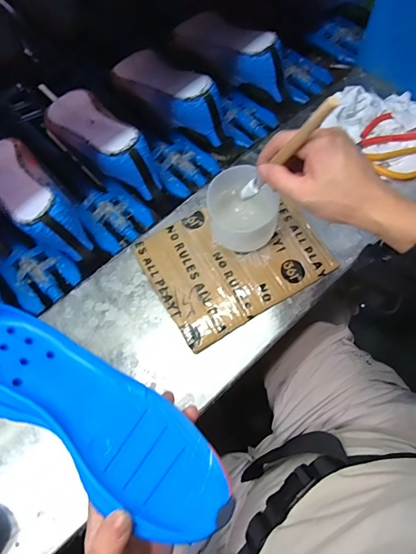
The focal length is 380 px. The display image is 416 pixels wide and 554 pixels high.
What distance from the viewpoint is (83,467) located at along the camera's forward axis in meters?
0.300

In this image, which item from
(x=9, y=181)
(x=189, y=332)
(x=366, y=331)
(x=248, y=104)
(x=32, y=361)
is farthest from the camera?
(x=366, y=331)

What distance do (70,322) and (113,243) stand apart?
0.147 m

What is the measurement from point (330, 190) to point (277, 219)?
19.0 centimetres

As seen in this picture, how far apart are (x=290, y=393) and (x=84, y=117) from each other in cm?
54.1

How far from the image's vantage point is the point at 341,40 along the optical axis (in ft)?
2.538

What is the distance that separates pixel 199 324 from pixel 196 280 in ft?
0.205

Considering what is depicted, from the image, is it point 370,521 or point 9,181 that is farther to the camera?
point 9,181

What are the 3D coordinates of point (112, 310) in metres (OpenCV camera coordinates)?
(-0.128, 0.045, 0.520)

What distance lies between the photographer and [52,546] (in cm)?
43.0

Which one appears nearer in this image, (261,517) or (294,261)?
(261,517)

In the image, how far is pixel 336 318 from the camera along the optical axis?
1074 millimetres

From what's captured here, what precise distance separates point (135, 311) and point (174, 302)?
0.182 ft

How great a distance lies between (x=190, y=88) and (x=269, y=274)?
0.304 metres

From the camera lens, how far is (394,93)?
2.166 ft

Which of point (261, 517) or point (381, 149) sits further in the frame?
point (381, 149)

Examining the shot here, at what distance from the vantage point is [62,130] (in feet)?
2.048

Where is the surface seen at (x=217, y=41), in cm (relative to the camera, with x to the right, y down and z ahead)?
(1.6, -39.7, 65.9)

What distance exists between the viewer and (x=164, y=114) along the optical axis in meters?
0.647

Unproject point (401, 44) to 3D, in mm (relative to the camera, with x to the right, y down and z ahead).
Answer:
(308, -369, 607)

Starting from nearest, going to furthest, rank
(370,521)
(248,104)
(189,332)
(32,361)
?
(370,521)
(32,361)
(189,332)
(248,104)

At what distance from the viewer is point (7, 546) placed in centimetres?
42.4

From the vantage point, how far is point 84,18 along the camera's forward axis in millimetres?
826
